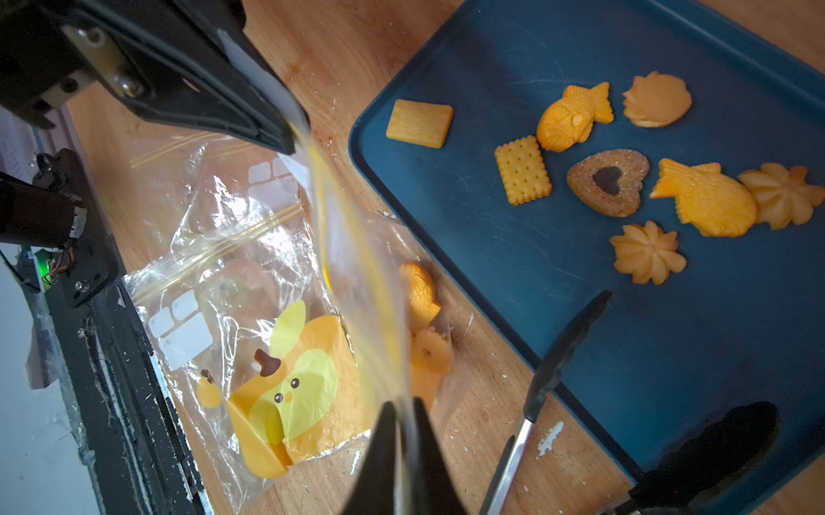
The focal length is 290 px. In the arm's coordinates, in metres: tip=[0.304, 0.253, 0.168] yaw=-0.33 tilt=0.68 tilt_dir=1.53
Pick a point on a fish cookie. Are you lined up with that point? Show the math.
Fish cookie: pixel (421, 290)
Spot straight below the gripper: (444, 353)
Error right in the image: about -0.017 m
Error up in the image: about 0.047 m
Image right, in the arm's axes = (cos(yaw), sin(yaw)) = (cos(-0.33), sin(-0.33)) = (0.946, -0.324)
Image up, in the arm's axes = (-sin(yaw), cos(yaw)) = (0.324, 0.946)
Move = error right * image right + error up * image up = -0.017 * (0.946, -0.324) + 0.047 * (0.324, 0.946) = (-0.001, 0.050) m
Goal = tip + move = (0.304, 0.253) + (-0.001, 0.050) = (0.303, 0.303) m
Length of the move = sqrt((-0.001)^2 + 0.050^2) = 0.050 m
Lined up (within 0.02 m)? 0.050 >= 0.02, so no
